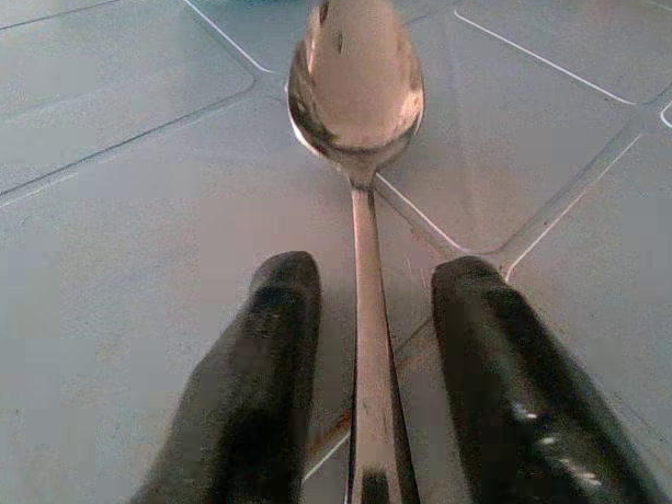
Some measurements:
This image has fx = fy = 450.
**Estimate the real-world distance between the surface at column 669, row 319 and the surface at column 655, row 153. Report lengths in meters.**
The distance is about 0.07 meters.

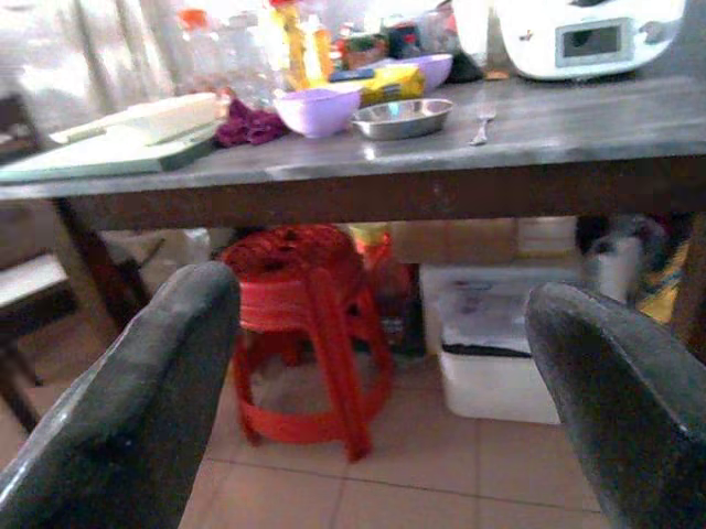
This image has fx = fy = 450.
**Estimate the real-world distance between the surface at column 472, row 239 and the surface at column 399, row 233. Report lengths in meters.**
The distance is about 0.18 meters.

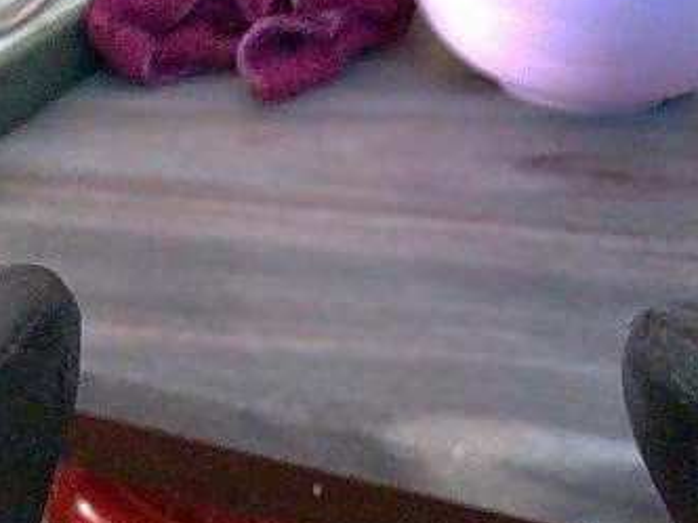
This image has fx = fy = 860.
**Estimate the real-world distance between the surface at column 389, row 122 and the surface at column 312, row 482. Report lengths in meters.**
The distance is about 0.14 meters.

